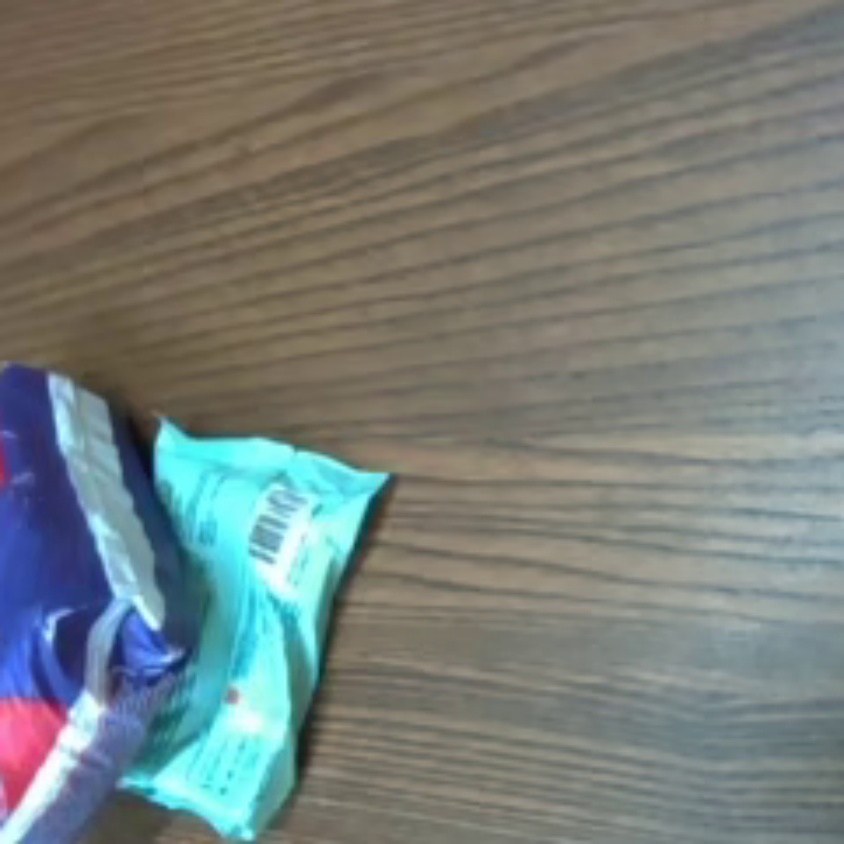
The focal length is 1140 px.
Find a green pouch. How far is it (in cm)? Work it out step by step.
Position in the image: (264, 502)
Opposite edges: (165, 804), (277, 443)
Apparent span = √((277 − 165)² + (804 − 443)²) = 378 px
True span ≈ 12.2 cm
Distance from the camera = focal length × true span / apparent span = 1140 × 12.2 / 378 = 36.8 cm
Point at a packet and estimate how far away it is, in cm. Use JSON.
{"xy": [15, 635], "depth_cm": 32.6}
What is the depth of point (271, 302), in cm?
38.2
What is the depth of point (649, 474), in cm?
33.1
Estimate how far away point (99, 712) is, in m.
0.325
